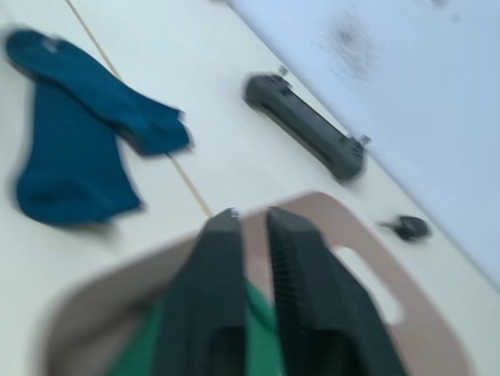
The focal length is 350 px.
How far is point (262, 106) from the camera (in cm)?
55.6
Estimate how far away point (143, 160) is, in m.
0.375
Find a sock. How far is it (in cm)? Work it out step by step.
Position in the image: (154, 126)
Endpoints: (9, 37), (184, 146)
Size in pixels = √((184 − 9)² + (146 − 37)²) = 206 px
Actual size ≈ 22.6 cm
Depth = focal length × actual size / size in pixels = 350 × 22.6 / 206 = 38.4 cm
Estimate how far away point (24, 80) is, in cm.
36.1
